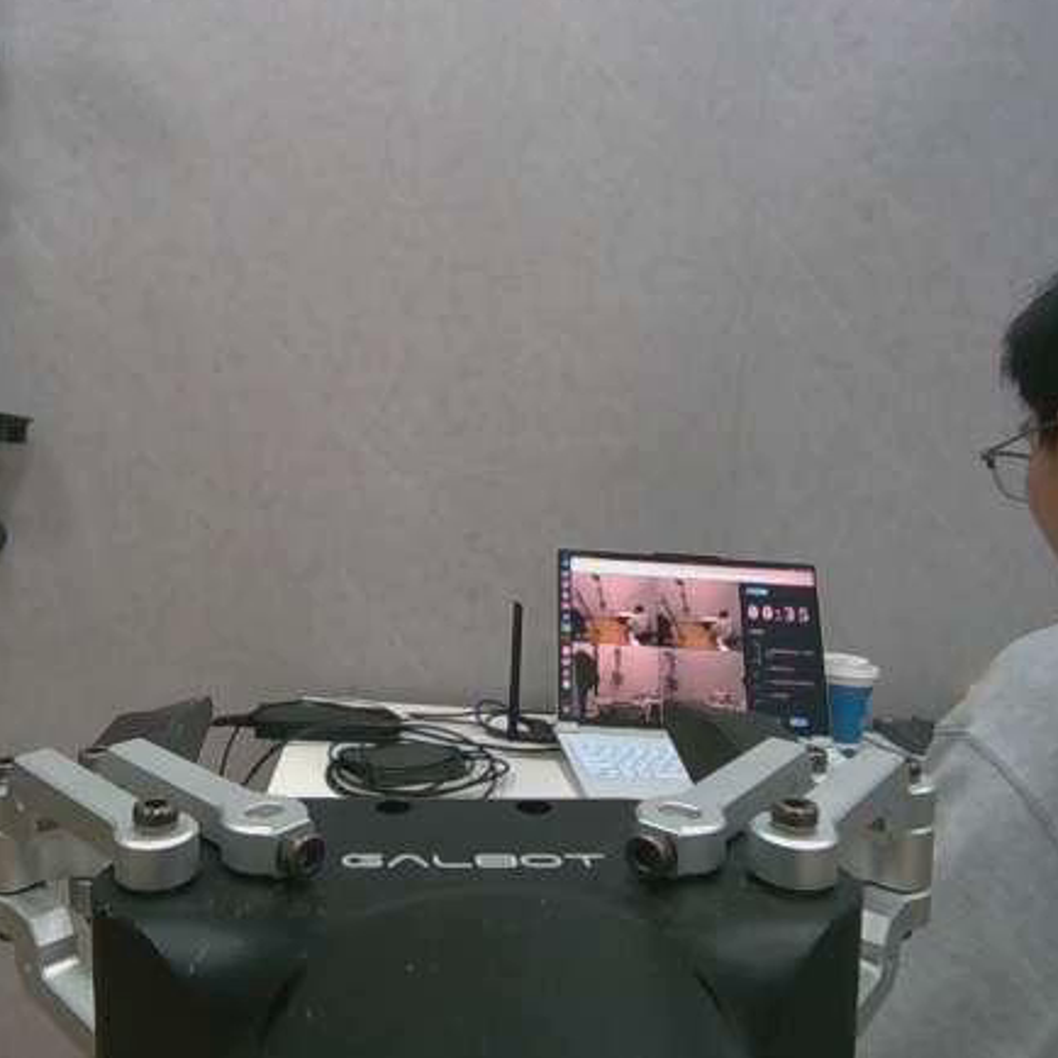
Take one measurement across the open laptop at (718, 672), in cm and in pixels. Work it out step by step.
Actual size ≈ 33.6 cm
Edge pixels: (559, 672), (822, 672)
Size in pixels = 822 − 559 = 263 px
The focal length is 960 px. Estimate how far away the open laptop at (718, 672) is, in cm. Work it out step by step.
Depth = focal length × actual size ÷ size in pixels = 960 × 33.6 ÷ 263 = 122.6 cm
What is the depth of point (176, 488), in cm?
141.4
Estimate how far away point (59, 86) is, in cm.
139.8
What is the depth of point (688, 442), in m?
1.41
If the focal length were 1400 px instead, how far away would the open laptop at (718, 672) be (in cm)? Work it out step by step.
Depth = focal length × actual size ÷ size in pixels = 1400 × 33.6 ÷ 263 = 178.9 cm
